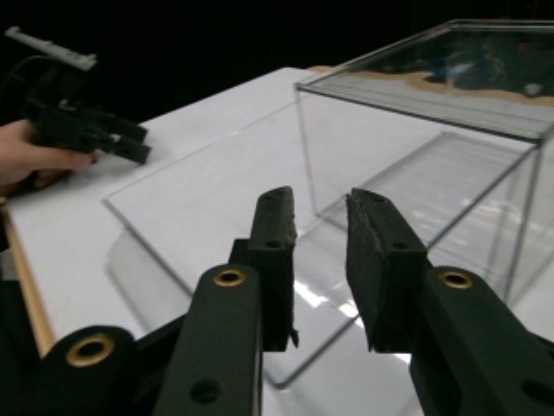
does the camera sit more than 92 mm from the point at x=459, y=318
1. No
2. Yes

1.

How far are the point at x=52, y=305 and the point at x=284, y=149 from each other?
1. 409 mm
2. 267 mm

2.

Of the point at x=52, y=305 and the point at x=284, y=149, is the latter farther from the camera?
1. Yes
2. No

1.

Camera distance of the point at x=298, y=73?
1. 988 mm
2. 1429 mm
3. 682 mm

3.

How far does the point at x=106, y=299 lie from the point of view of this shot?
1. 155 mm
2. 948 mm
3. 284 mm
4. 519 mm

3.

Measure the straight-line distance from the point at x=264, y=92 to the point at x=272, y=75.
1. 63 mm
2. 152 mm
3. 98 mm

3.

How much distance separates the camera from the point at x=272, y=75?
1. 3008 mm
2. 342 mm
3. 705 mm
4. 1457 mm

3.

